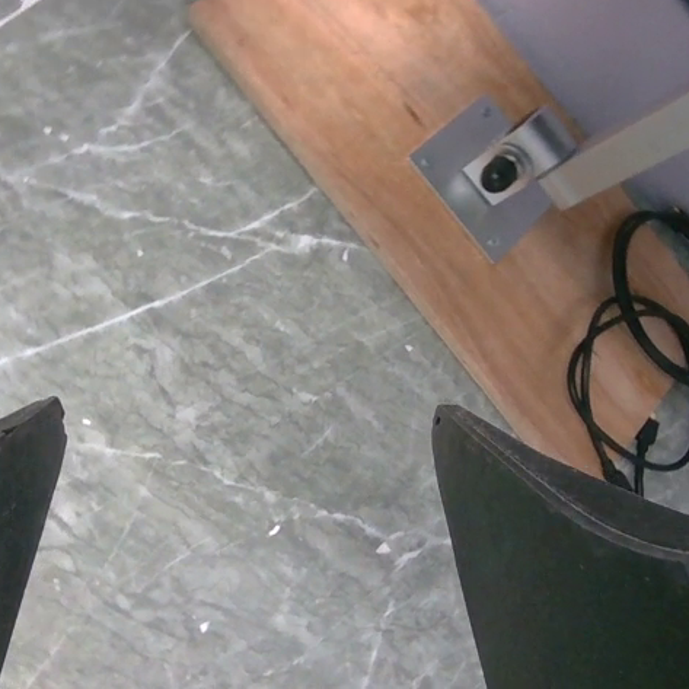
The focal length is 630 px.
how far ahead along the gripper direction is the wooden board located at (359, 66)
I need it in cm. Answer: Approx. 36.2 cm
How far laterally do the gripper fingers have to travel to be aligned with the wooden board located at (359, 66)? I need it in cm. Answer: Right 6.9 cm
